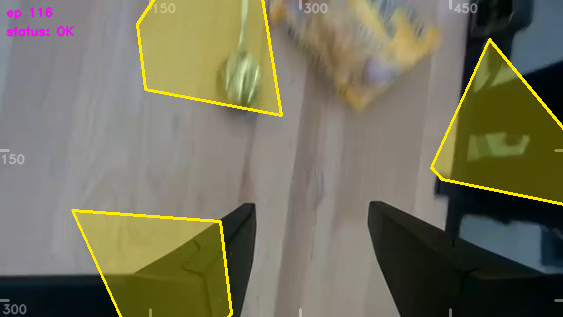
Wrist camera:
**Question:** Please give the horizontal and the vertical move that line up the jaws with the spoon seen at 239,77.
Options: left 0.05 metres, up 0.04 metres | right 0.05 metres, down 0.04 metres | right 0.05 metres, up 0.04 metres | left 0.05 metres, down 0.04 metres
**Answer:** left 0.05 metres, up 0.04 metres

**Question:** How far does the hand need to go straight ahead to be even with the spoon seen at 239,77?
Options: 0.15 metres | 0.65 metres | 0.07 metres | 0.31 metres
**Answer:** 0.15 metres

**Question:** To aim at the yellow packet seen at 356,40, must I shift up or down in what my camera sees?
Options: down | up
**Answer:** up

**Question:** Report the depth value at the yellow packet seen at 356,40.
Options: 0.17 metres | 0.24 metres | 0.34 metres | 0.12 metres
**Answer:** 0.24 metres

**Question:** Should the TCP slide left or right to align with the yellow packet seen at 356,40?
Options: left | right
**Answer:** right

